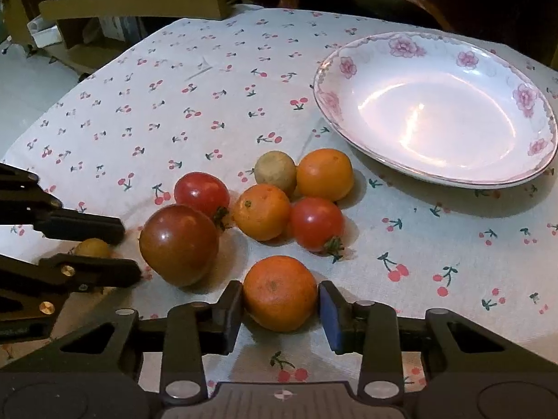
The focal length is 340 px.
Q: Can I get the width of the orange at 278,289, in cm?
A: Best guess: 3.3 cm.
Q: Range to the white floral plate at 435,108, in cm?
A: 23.4 cm from the camera.
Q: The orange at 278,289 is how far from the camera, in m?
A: Around 0.136 m.
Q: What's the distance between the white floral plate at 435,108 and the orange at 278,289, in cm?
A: roughly 18.8 cm
